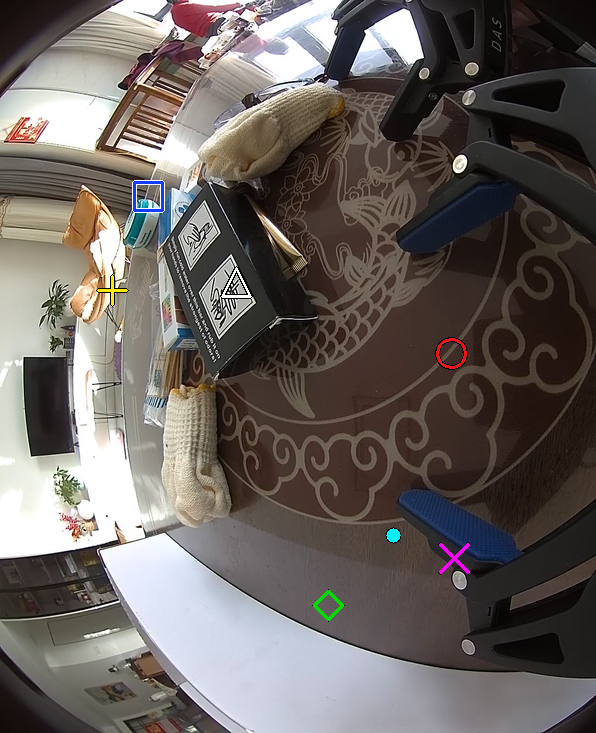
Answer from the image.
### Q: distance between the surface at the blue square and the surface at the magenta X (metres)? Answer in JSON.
{"result_m": 0.562}

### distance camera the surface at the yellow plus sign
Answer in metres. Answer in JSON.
{"result_m": 1.314}

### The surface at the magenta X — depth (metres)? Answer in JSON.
{"result_m": 0.066}

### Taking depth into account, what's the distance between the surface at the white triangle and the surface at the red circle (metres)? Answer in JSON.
{"result_m": 0.099}

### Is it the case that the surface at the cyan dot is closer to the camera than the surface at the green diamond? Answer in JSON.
{"result": true}

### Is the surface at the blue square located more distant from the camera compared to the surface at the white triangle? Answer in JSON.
{"result": true}

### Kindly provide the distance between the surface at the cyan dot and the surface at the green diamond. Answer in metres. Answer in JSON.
{"result_m": 0.082}

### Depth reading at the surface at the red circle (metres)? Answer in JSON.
{"result_m": 0.104}

